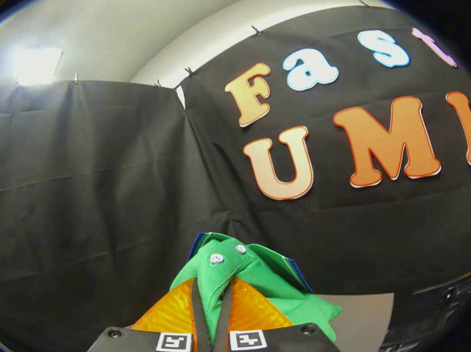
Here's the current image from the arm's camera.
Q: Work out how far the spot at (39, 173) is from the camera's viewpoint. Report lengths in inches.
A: 21.4in
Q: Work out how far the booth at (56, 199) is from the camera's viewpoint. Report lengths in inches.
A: 22.5in
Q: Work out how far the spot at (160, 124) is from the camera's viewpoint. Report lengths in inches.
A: 43.2in
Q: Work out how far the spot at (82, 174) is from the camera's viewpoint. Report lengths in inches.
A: 27.2in
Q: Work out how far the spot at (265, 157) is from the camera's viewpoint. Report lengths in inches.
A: 38.4in
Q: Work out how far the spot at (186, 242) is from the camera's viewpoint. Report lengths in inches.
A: 36.0in
